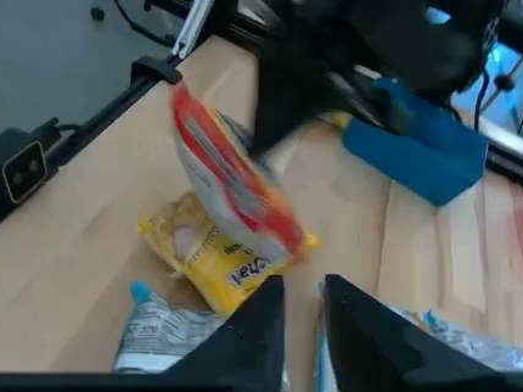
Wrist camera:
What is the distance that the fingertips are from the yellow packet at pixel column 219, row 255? About 0.215 m straight-line.
